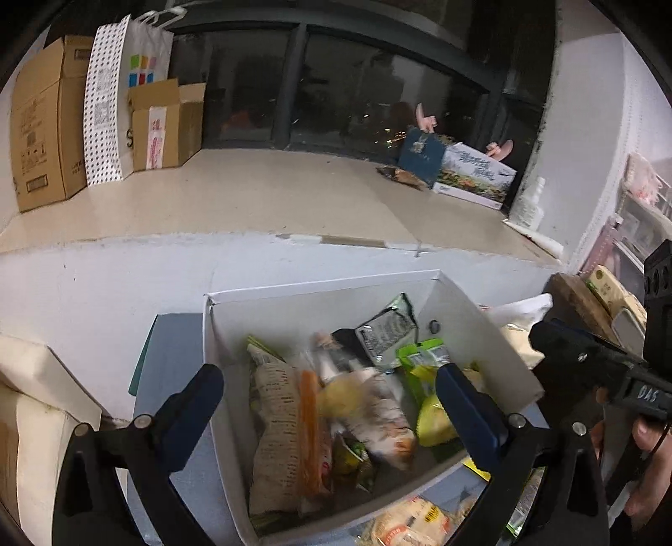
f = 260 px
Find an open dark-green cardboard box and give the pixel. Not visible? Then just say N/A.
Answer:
N/A
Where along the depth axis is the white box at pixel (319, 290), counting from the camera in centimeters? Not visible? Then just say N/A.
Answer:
26 centimetres
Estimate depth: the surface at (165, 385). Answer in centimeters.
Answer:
25 centimetres
